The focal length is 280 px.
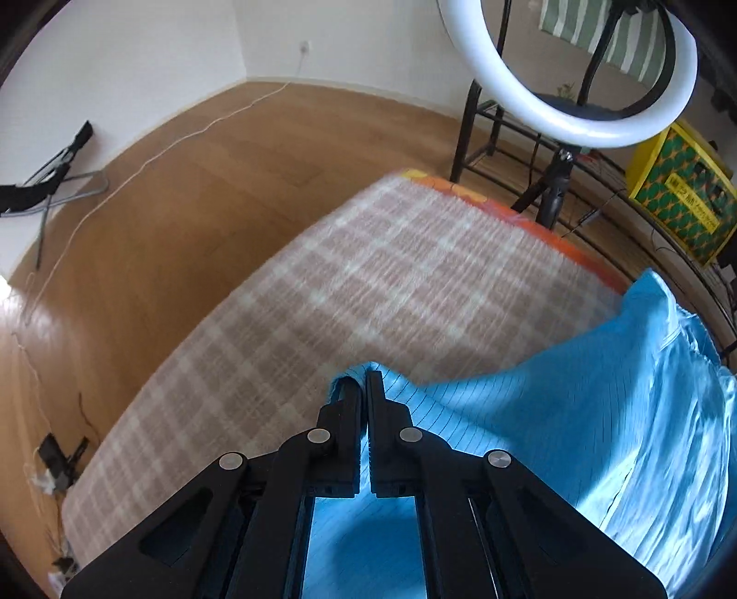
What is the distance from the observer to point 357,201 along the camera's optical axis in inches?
10.58

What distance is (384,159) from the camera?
2.674ft

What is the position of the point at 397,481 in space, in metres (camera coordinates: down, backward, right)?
(0.044, -0.062, 0.009)

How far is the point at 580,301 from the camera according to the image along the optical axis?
193 millimetres

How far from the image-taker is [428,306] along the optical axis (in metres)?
0.202

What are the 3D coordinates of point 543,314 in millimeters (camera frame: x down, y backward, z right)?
(7, -190, 140)

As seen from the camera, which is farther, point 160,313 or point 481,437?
point 160,313

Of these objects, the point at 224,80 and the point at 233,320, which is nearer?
the point at 233,320

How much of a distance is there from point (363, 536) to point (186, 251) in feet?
2.516

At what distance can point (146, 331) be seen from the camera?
0.539 metres

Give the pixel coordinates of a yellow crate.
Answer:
[681,193]

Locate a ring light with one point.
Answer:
(570,105)

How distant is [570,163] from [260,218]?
69.3 centimetres

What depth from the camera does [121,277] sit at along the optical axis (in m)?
0.620

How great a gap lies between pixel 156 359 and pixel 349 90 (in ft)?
4.740

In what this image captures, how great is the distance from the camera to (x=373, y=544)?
11.3 cm

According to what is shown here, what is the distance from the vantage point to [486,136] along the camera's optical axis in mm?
863

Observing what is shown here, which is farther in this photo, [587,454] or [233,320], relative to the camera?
[233,320]

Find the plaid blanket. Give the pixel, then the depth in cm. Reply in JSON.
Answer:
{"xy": [368, 286], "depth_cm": 21.5}

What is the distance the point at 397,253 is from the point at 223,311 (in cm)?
15.0

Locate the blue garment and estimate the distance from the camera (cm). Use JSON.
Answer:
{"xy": [576, 414], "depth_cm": 13.1}
